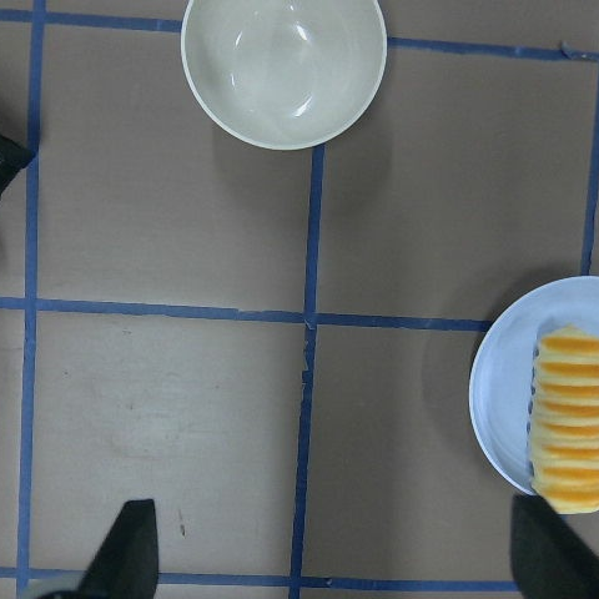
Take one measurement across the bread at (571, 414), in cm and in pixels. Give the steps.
Real size ≈ 15.3 cm
Opposite edges: (571, 326), (571, 512)
Apparent size = 512 − 326 = 186 px
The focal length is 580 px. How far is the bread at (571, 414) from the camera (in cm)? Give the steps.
Depth = focal length × real size / apparent size = 580 × 15.3 / 186 = 47.7 cm
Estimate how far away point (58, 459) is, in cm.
50.6
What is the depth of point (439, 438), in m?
0.521
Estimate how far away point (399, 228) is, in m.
0.506
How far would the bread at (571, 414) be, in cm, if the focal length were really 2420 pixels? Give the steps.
Depth = focal length × real size / apparent size = 2420 × 15.3 / 186 = 199.1 cm
